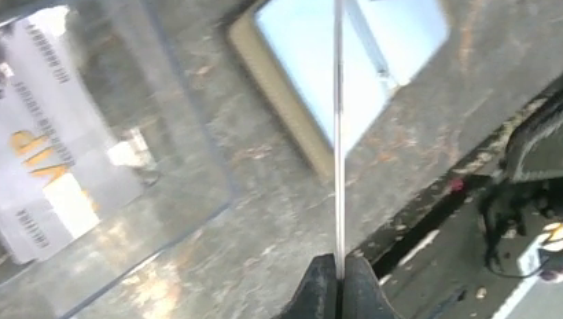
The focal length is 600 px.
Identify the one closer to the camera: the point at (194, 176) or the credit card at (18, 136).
The credit card at (18, 136).
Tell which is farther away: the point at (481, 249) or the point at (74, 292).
The point at (481, 249).
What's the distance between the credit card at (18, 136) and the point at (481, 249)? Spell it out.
Fourteen inches.
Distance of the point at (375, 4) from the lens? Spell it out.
Fourteen inches.
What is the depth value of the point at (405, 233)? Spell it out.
Sixteen inches.
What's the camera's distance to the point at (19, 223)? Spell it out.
Ten inches.
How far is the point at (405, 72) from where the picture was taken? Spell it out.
Fifteen inches.
